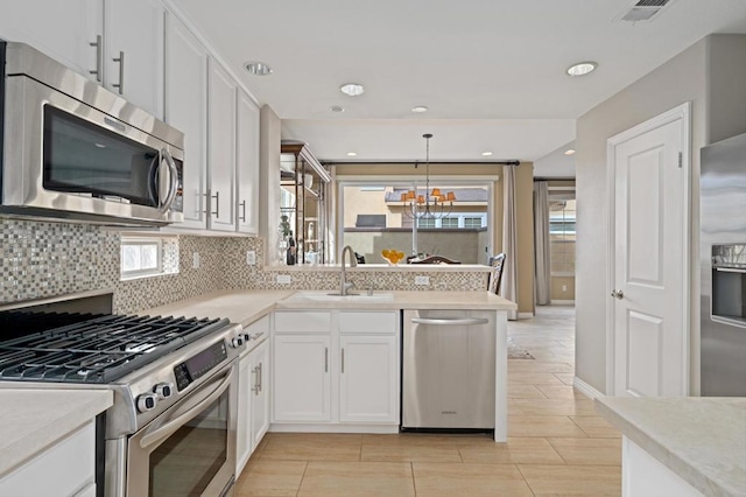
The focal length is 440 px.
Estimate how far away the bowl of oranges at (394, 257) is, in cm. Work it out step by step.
Edges: (381, 255), (405, 255)
Physical span ~ 21.3 cm
Span in the image = 405 - 381 = 24 px
Distance = focal length * physical span / span in the image = 440 * 21.3 / 24 = 390.5 cm
